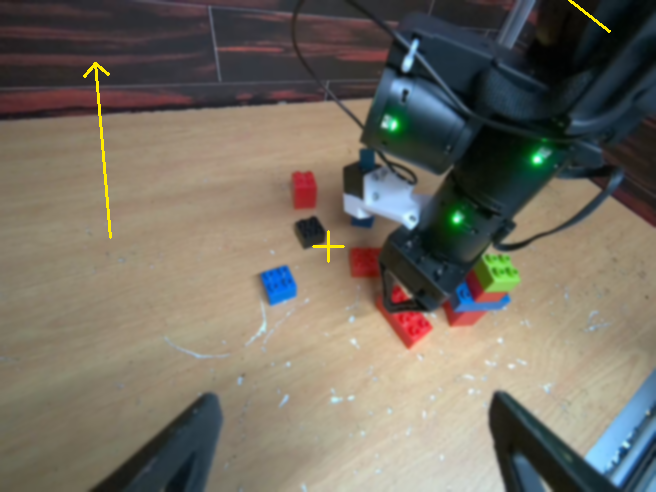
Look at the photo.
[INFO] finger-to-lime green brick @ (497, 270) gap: 24 cm.
